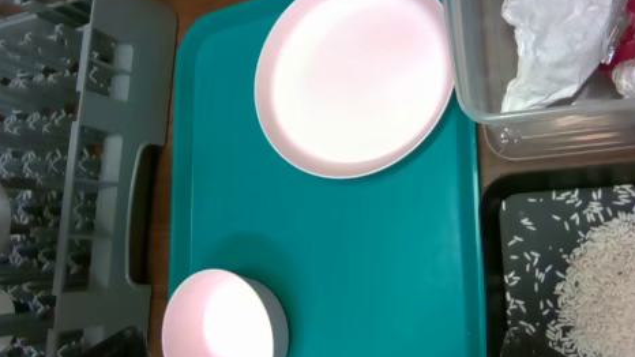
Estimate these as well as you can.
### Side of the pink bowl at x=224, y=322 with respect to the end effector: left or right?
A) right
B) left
B

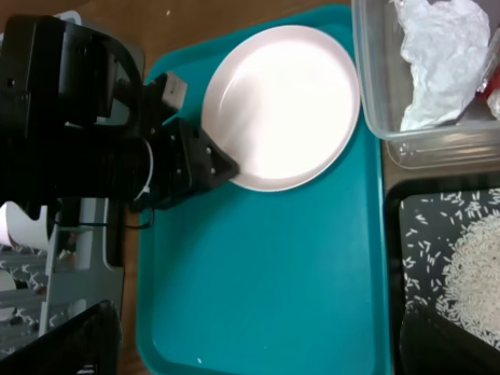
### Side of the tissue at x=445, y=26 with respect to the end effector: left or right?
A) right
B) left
A

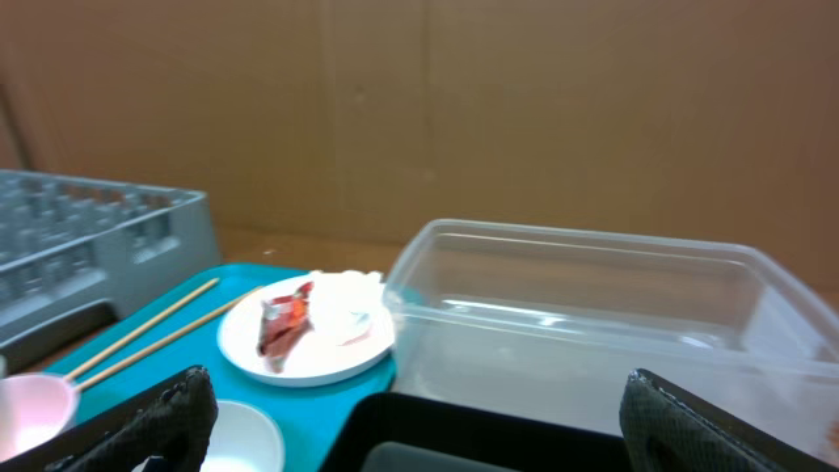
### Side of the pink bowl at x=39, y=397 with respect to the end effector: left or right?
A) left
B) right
A

